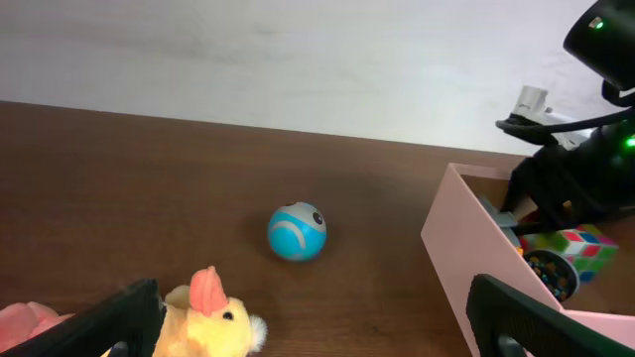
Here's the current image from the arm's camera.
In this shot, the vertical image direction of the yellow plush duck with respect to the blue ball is down.
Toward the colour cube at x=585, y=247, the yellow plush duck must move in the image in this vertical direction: up.
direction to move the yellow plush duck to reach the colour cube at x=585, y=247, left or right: right
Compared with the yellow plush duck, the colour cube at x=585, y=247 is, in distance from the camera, farther.
